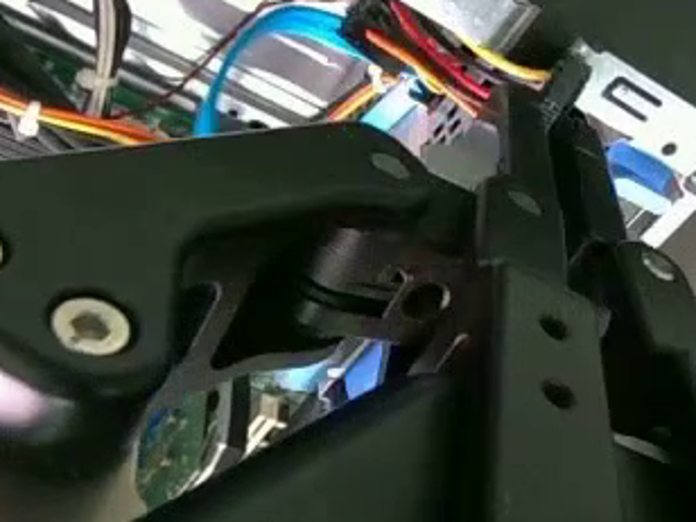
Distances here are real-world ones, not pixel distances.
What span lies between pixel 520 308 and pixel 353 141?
3.5 centimetres

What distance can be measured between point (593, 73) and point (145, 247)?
10.2 centimetres

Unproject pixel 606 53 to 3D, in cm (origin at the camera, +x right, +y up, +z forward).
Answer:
(4.6, 3.7, 15.2)

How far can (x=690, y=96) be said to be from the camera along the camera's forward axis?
0.515 feet

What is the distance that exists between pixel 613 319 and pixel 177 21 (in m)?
0.259

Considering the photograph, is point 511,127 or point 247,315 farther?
point 511,127

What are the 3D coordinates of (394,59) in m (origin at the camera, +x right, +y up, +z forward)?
(0.010, 0.042, 0.186)

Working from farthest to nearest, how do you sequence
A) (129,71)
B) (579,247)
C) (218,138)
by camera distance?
(129,71) → (579,247) → (218,138)

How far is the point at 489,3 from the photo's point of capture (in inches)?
5.88

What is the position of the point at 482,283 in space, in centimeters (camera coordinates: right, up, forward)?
(1.5, -0.3, 10.0)

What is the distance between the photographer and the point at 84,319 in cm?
7.6

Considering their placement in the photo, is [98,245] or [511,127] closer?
[98,245]

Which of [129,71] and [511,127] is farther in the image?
[129,71]

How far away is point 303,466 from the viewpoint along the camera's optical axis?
0.075 m

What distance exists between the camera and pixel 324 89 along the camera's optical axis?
35.4cm

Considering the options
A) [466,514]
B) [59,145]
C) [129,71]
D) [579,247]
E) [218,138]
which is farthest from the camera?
[129,71]

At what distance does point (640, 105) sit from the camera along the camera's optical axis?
0.163 m

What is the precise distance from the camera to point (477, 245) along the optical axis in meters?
0.112

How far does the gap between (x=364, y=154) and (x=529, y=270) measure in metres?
0.027

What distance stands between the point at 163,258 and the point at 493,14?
0.295 ft

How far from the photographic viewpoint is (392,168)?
11.6 cm

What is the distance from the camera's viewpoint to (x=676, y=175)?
0.616 feet
